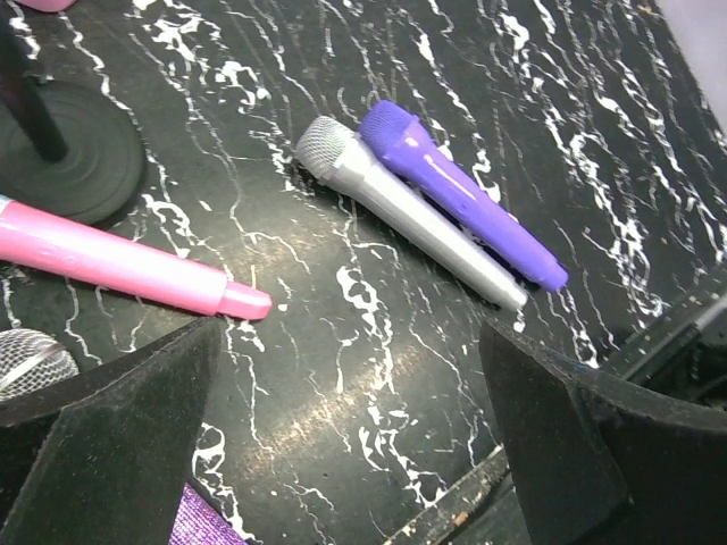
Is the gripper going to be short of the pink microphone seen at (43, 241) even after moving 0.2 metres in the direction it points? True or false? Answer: false
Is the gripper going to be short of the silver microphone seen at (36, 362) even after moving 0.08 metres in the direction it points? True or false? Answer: false
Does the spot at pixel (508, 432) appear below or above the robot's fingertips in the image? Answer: below
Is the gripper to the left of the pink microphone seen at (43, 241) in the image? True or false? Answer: false
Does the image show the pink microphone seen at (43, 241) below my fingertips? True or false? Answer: false
